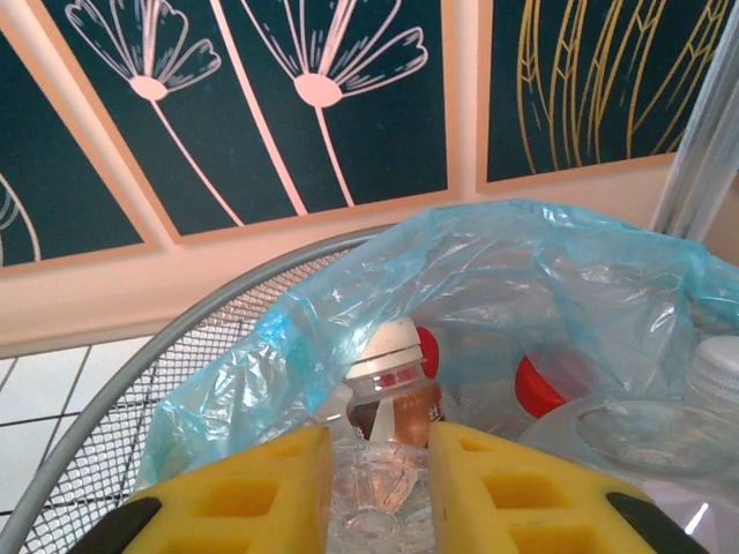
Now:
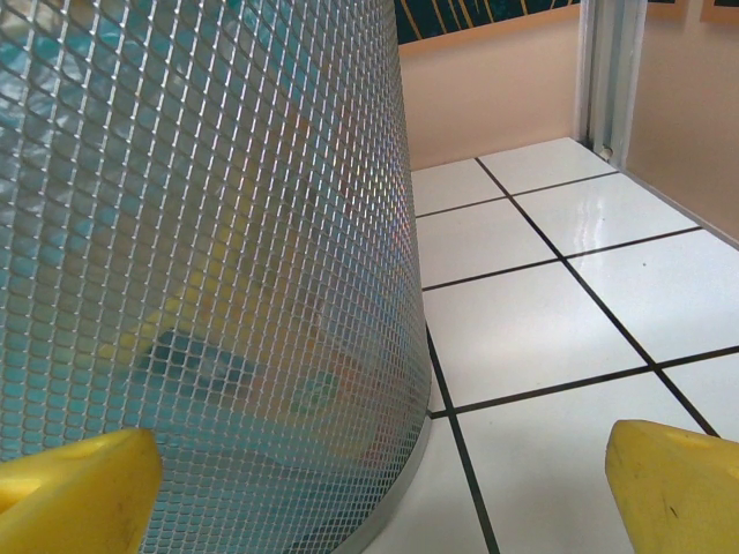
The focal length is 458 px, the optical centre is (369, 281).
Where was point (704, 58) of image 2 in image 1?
out of view
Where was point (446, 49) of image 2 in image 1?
[554, 181]
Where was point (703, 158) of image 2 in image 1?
out of view
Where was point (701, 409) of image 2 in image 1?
out of view
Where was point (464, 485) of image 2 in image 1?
out of view
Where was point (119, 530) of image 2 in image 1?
on the gripper
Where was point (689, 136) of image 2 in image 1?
out of view
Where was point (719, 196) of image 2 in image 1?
out of view
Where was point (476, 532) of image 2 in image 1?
out of view
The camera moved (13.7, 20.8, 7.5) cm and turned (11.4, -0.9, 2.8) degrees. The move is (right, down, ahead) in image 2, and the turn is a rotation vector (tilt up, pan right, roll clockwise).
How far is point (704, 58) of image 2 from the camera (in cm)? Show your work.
In image 1: out of view, so can't triangulate
Depth ≈ 34.5 cm
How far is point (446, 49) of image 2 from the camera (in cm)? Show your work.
In image 1: (554, 181)
Lens distortion: small
Without the rotation = (554, 181) rotated by (-11.4, 0.9, -2.8) degrees = (555, 264)
Shift in y = 264 - 49 = 215 px
Pixels from centre = 264 - 281 = -17 px
Depth = (focal length * move down - pixels from centre * move ahead) / shift = (458 * 20.8 - (-17) * 7.5) / 215 = (9526.4 - (-127.5)) / 215 = 9653.9 / 215 = 44.9 cm
